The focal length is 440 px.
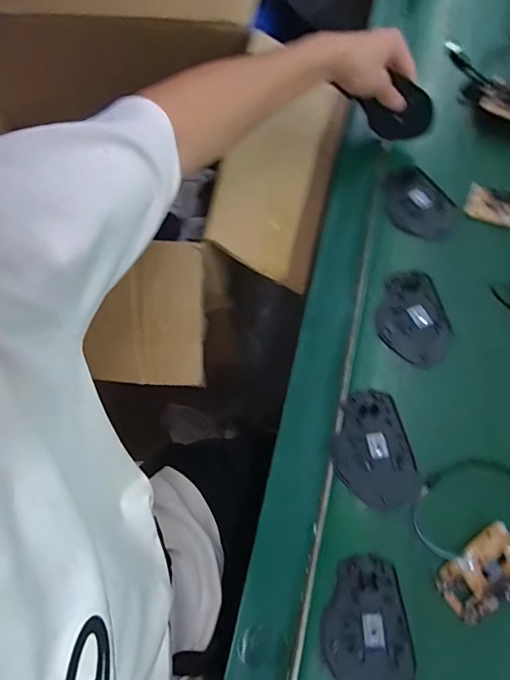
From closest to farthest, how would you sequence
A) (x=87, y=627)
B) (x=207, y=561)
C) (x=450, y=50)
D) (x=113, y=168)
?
(x=87, y=627)
(x=113, y=168)
(x=207, y=561)
(x=450, y=50)

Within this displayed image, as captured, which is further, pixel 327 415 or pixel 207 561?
pixel 207 561

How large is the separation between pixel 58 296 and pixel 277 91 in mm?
320

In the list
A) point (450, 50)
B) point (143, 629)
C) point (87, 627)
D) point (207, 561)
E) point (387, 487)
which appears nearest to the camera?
point (87, 627)

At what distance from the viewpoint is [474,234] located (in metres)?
0.52

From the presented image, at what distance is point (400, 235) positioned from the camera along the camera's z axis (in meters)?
0.53

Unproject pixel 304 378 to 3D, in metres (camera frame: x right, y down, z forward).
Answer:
(0.052, 0.041, 0.463)

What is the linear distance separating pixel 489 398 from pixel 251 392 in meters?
0.74

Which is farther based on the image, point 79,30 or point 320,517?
point 79,30

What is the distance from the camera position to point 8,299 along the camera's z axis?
0.21 meters

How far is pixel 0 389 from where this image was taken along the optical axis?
0.20 m

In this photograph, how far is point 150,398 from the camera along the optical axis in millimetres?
1169

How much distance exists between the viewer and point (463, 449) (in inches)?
16.72

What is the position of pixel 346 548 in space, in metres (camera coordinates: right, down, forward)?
(0.083, 0.189, 0.399)

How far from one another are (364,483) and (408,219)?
12.66 inches

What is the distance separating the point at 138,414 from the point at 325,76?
933 mm

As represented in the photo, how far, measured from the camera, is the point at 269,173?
21.94 inches

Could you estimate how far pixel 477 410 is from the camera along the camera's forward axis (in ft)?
1.44

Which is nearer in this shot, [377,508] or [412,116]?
[377,508]

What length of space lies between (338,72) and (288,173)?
0.14m

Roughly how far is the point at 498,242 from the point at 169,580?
525 millimetres

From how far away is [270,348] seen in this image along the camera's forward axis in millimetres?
1104

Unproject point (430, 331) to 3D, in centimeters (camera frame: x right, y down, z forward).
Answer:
(18.9, -0.9, 47.5)
